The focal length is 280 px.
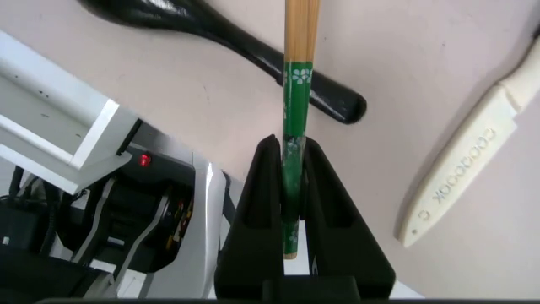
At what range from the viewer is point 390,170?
0.15 meters

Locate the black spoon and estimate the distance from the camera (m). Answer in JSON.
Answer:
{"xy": [228, 38], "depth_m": 0.131}

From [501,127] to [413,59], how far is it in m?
0.06

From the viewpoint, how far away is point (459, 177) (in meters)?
0.15

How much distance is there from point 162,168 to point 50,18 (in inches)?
23.54

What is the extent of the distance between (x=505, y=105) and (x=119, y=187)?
0.80 meters

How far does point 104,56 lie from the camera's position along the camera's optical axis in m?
0.14

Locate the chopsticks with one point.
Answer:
(294,93)

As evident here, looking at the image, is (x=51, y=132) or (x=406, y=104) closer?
(x=406, y=104)

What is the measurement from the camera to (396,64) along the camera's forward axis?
14.1 cm

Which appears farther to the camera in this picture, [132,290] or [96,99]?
[132,290]

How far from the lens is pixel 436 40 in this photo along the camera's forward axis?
14.1cm

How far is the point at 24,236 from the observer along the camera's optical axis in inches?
25.47

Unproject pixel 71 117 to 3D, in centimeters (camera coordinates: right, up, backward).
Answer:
(-37.6, 6.3, -52.5)

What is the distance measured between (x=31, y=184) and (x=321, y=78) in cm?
78.2

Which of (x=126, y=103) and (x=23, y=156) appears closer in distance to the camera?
(x=126, y=103)

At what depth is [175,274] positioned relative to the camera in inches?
29.69

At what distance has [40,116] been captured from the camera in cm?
46.2

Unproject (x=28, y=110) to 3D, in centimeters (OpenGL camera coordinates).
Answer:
(-39.7, 6.8, -45.6)

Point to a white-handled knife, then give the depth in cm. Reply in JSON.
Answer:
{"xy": [472, 160], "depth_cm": 15.1}
